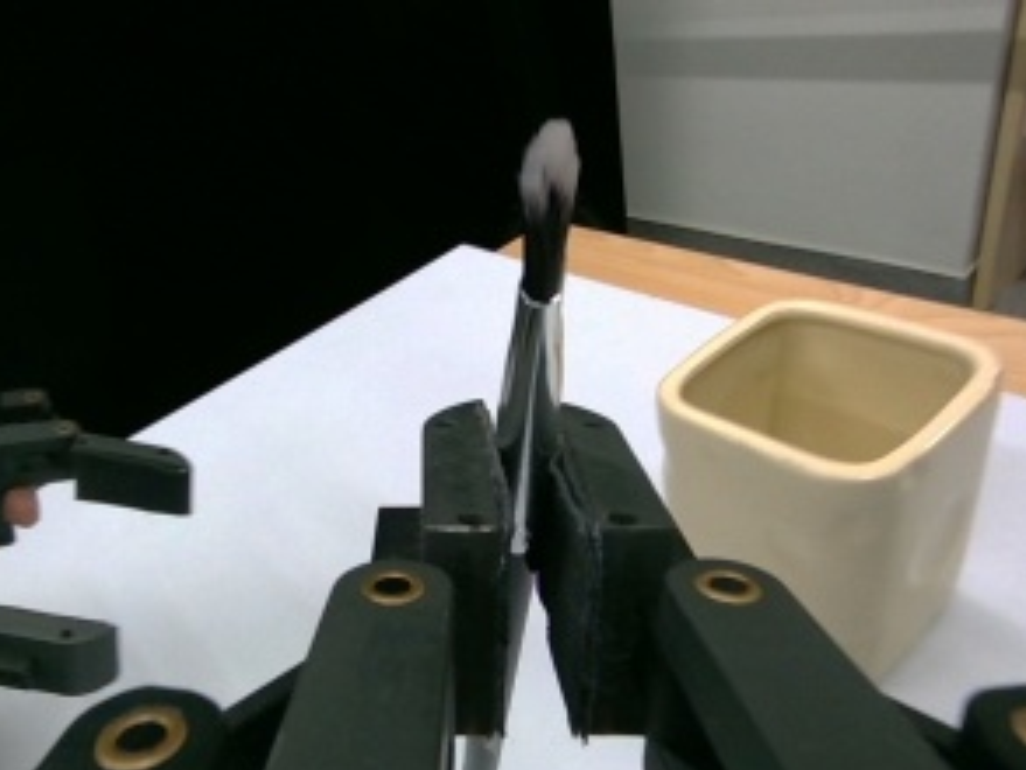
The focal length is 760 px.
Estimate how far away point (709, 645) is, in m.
0.061
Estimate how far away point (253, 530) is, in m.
0.418
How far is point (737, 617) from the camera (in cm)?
6.5
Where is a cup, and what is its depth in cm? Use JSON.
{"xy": [831, 474], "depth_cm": 20.3}
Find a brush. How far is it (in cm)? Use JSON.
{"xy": [530, 372], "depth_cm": 9.3}
